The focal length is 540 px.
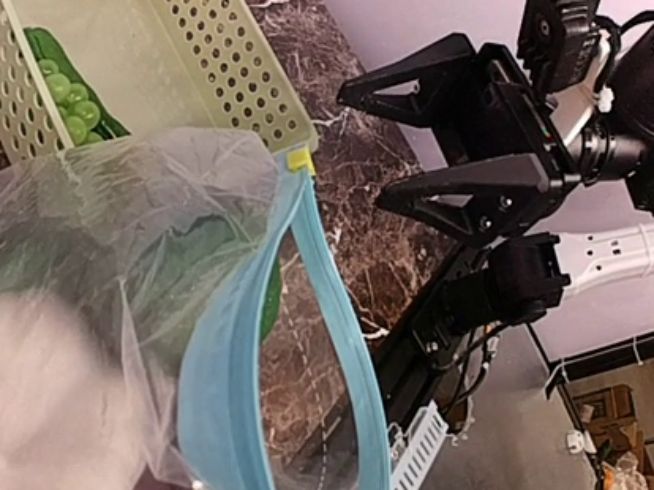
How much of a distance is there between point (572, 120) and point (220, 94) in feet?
0.950

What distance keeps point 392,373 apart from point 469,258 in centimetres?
25.4

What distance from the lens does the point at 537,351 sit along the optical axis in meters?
0.804

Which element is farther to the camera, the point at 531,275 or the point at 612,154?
the point at 531,275

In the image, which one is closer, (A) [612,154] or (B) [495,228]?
(B) [495,228]

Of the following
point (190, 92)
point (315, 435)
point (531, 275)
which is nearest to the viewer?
point (315, 435)

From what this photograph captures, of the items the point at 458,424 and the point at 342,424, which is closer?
the point at 342,424

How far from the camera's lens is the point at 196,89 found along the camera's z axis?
45.1 cm

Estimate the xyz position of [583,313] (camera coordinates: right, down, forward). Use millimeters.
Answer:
(395, 102, 767)

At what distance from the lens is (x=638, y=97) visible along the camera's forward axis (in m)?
0.268

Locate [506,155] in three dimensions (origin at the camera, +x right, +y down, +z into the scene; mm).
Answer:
(95, -48, 275)

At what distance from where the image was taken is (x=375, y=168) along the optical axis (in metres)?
0.632

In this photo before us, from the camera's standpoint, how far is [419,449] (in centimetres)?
49.7

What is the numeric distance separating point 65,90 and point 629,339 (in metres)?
0.803

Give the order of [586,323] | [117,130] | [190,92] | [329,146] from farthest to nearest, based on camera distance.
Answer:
[586,323] > [329,146] > [190,92] > [117,130]

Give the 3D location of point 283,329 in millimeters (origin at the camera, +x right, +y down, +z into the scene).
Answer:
(-35, 66, 425)

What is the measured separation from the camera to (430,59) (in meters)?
0.278

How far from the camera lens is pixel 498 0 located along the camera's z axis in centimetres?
66.2

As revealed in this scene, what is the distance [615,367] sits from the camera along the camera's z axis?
2.447 ft

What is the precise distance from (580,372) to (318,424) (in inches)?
22.19

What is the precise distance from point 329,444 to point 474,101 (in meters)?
0.279

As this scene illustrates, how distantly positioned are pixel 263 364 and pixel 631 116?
0.996ft

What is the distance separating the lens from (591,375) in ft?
2.545
